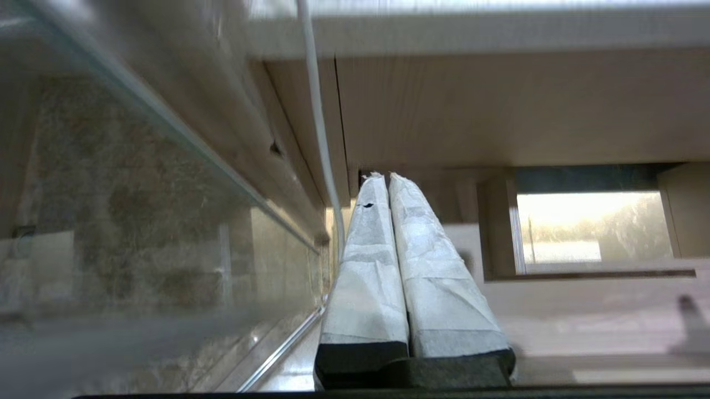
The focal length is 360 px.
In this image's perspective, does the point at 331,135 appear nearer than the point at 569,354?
Yes

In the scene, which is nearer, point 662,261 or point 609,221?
point 662,261

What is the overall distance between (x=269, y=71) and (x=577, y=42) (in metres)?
0.227

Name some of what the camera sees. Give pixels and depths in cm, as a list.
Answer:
- drawer (583, 322): 70.4 cm

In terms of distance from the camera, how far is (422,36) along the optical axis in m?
0.235

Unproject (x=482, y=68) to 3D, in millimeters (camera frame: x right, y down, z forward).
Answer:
(110, -112, 301)

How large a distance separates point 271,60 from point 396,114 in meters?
0.151

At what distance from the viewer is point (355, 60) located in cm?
28.6

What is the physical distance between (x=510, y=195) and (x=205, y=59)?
0.552 metres

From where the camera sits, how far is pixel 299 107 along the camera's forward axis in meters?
0.359

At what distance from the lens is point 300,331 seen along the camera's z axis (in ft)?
2.859

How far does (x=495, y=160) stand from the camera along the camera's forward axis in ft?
1.774

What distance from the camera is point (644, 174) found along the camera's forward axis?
2.548ft

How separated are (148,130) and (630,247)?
0.945 meters

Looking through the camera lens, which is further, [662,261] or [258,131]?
[662,261]

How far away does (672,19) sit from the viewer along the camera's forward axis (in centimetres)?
23.2

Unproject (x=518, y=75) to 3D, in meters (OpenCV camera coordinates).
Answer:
(0.146, -0.111, 0.311)

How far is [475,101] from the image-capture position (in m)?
0.356
